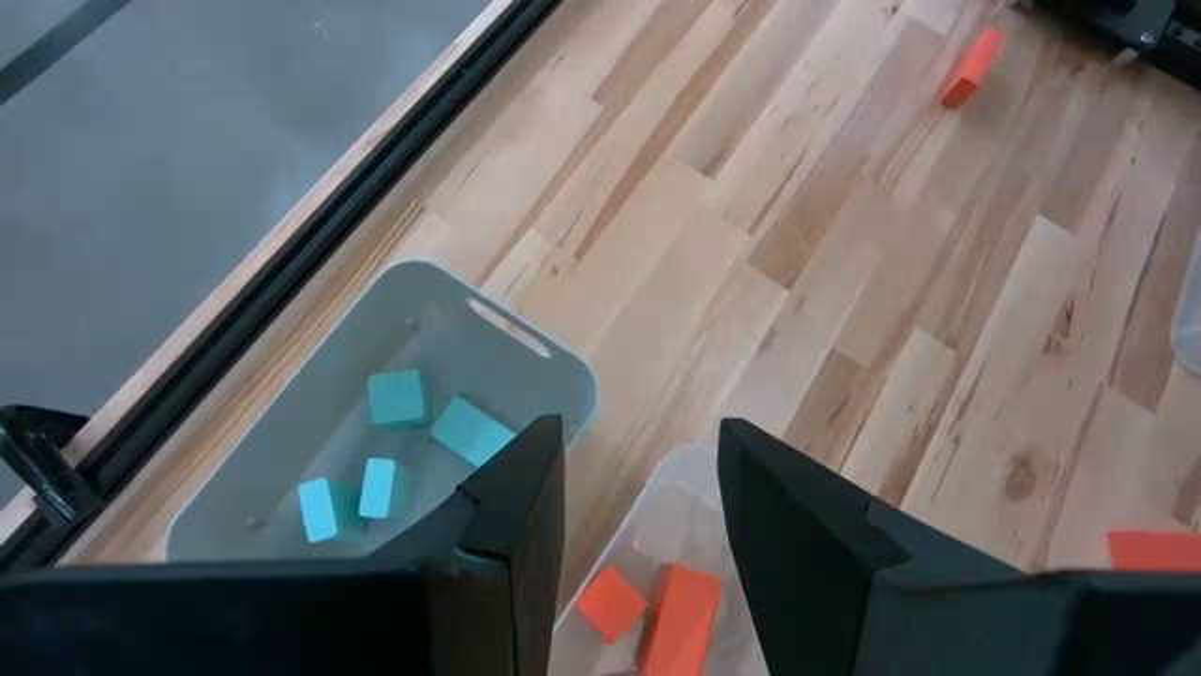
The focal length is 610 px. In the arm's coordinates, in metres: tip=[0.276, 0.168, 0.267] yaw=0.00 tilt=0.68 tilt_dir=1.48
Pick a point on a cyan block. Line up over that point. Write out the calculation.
Cyan block: at (470, 432)
Going straight down, the gripper lands at: (590, 521)
Offset right in the image ≈ -0.075 m
Offset up in the image ≈ 0.050 m
Image right, in the arm's axes = (cos(yaw), sin(yaw)) = (cos(0.00), sin(0.00)) = (1.000, 0.000)
Image up, in the arm's axes = (-sin(yaw), cos(yaw)) = (0.000, 1.000)
Move = offset right * image right + offset up * image up = -0.075 * (1.000, 0.000) + 0.050 * (0.000, 1.000) = (-0.075, 0.050) m
Goal = tip + move = (0.276, 0.168) + (-0.075, 0.050) = (0.201, 0.218) m
Length of the move = sqrt((-0.075)^2 + 0.050^2) = 0.090 m
Lined up already (within 0.02 m)? 0.090 >= 0.02, so no
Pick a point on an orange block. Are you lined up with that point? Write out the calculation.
Orange block: at (665, 637)
Going straight down, the gripper lands at: (590, 521)
Offset right in the image ≈ 0.040 m
Offset up in the image ≈ -0.062 m
Image right, in the arm's axes = (cos(yaw), sin(yaw)) = (cos(0.00), sin(0.00)) = (1.000, 0.000)
Image up, in the arm's axes = (-sin(yaw), cos(yaw)) = (0.000, 1.000)
Move = offset right * image right + offset up * image up = 0.040 * (1.000, 0.000) + (-0.062) * (0.000, 1.000) = (0.040, -0.062) m
Goal = tip + move = (0.276, 0.168) + (0.040, -0.062) = (0.316, 0.106) m
Length of the move = sqrt(0.040^2 + (-0.062)^2) = 0.074 m
Lined up (within 0.02 m)? 0.074 >= 0.02, so no
